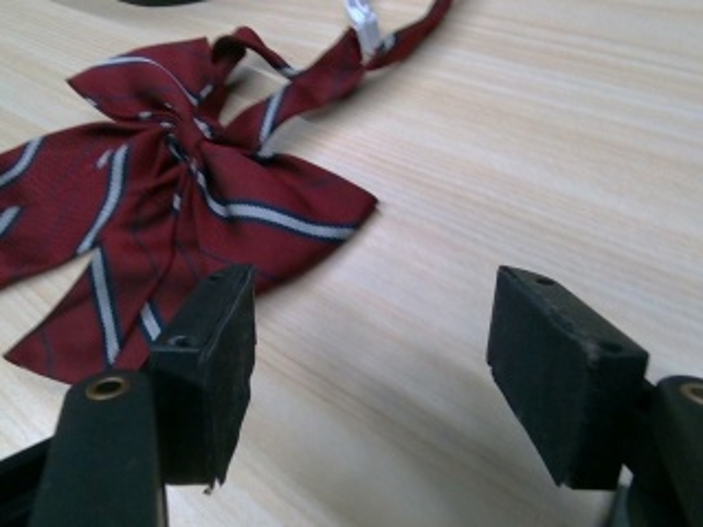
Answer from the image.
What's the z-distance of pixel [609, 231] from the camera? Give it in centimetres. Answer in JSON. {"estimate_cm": 13.9}
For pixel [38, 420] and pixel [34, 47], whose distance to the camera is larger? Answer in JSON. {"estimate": "pixel [34, 47]"}
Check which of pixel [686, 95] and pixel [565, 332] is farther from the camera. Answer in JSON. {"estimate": "pixel [686, 95]"}
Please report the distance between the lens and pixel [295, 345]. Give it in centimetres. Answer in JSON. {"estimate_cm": 13.8}
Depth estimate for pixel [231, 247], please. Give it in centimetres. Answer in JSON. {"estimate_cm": 14.6}
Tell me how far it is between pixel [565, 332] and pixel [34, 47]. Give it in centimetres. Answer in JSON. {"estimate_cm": 27.6}
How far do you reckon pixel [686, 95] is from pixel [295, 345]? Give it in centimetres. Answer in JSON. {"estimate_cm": 14.5}
